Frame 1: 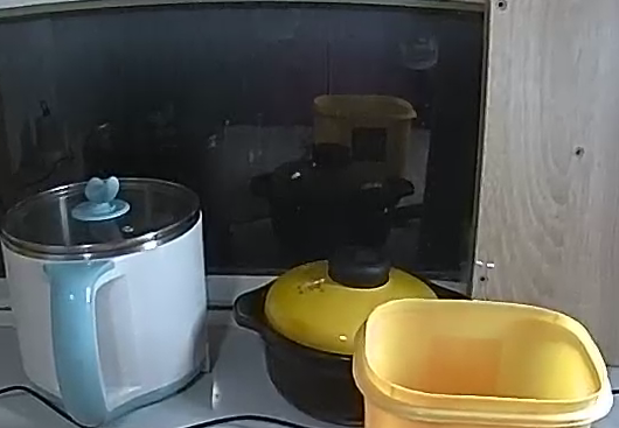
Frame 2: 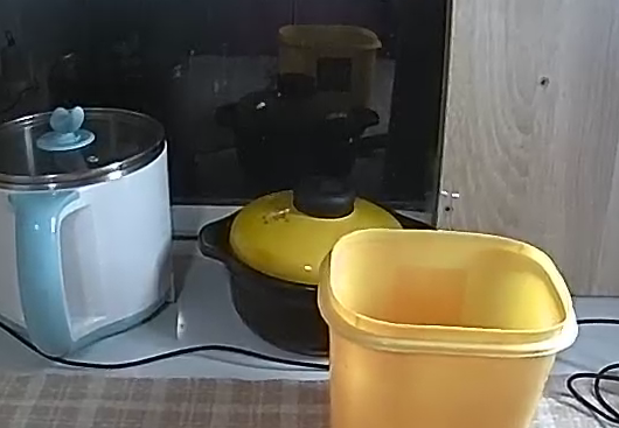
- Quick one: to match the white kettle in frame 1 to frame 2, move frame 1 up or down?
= up
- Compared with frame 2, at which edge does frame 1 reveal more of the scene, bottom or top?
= top
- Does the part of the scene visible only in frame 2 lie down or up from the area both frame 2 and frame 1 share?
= down
